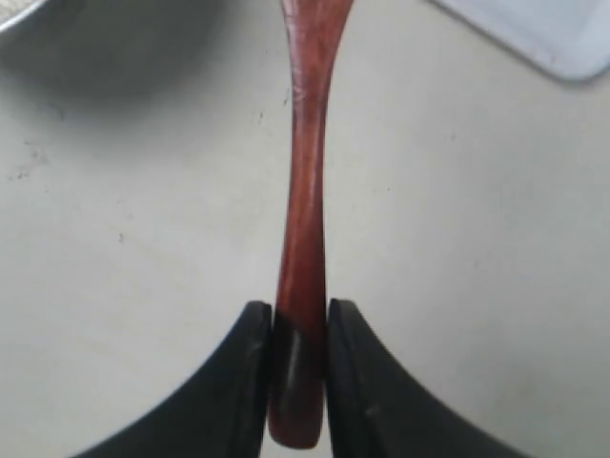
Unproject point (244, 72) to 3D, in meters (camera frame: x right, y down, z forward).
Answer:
(-0.029, -0.068, 0.232)

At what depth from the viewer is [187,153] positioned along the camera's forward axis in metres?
0.23

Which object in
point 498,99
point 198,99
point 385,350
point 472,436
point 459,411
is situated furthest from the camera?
point 459,411

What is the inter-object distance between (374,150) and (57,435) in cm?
21.8

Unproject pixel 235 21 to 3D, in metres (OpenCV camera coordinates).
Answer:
(-0.033, -0.091, 0.227)

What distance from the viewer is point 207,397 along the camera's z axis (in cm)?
7.4

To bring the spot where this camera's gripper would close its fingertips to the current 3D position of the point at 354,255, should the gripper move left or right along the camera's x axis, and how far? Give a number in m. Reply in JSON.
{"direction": "right", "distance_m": 0.028}

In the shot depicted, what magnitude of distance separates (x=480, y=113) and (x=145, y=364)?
0.22 meters

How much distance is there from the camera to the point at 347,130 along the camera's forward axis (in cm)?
24.6

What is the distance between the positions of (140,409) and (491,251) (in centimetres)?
21.0

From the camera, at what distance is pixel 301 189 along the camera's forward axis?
0.11 metres

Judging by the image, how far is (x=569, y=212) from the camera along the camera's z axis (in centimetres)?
27.8

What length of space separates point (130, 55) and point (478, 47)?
7.00 inches

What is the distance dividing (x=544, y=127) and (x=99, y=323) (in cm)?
26.0

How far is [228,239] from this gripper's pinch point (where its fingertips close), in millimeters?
129

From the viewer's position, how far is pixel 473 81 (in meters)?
0.26

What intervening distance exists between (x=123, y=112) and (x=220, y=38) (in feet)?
0.19

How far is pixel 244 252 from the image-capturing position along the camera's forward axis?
0.24 metres

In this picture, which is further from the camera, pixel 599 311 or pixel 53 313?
pixel 599 311

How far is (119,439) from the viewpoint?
0.205ft

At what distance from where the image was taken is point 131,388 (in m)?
0.24

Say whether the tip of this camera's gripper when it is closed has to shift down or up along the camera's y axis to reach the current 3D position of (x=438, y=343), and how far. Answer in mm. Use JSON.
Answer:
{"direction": "down", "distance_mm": 46}

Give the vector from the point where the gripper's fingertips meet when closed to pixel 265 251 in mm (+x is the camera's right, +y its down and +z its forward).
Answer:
(-20, -10, 126)

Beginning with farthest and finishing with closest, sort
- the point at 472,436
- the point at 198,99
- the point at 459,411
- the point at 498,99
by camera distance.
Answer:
the point at 459,411, the point at 498,99, the point at 198,99, the point at 472,436

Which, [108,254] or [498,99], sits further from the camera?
[498,99]

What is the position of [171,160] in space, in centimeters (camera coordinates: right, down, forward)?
(-6.5, -2.4, 23.1)

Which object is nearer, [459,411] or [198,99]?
[198,99]
